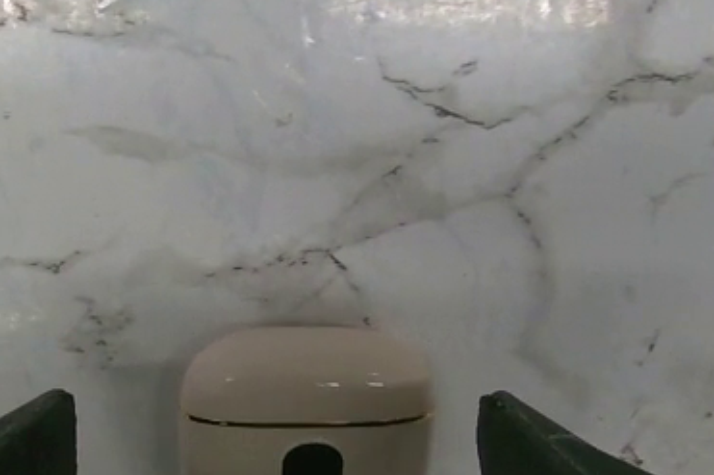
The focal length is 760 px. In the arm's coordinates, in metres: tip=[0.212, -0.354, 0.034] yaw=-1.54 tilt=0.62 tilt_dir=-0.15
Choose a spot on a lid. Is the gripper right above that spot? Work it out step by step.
Lid: at (258, 374)
Going straight down, the gripper lands at: (277, 409)
Offset right in the picture ≈ -0.003 m
Offset up in the picture ≈ 0.007 m
Picture right, in the arm's axes = (cos(yaw), sin(yaw)) = (cos(-1.54), sin(-1.54)) = (0.031, -1.000)
Picture up, in the arm's axes = (-sin(yaw), cos(yaw)) = (1.000, 0.031)
Move = offset right * picture right + offset up * picture up = -0.003 * (0.031, -1.000) + 0.007 * (1.000, 0.031) = (0.007, 0.003) m
New position = tip + move = (0.212, -0.354) + (0.007, 0.003) = (0.219, -0.351) m
Distance to move = sqrt(0.007^2 + 0.003^2) = 0.008 m
Lined up (within 0.02 m)? 0.008 < 0.02, so yes
